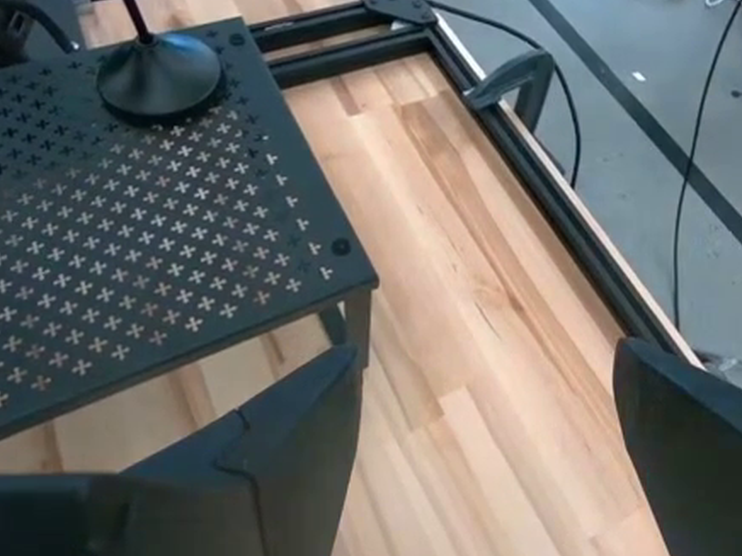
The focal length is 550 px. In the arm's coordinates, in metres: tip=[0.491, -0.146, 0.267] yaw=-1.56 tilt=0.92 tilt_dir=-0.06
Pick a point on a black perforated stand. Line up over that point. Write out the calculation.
Black perforated stand: pixel (118, 245)
Going straight down, the gripper lands at: (418, 531)
Error right in the image ≈ -0.158 m
Error up in the image ≈ 0.110 m
Image right, in the arm's axes = (cos(yaw), sin(yaw)) = (cos(-1.56), sin(-1.56)) = (0.011, -1.000)
Image up, in the arm's axes = (-sin(yaw), cos(yaw)) = (1.000, 0.011)
Move = error right × image right + error up × image up = -0.158 × (0.011, -1.000) + 0.110 × (1.000, 0.011) = (0.108, 0.159) m
Target = tip + move = (0.491, -0.146) + (0.108, 0.159) = (0.599, 0.013) m
Distance to move = √(0.108² + 0.159²) = 0.192 m
Lined up to begin with (within 0.02 m)? 0.192 ≥ 0.02, so no
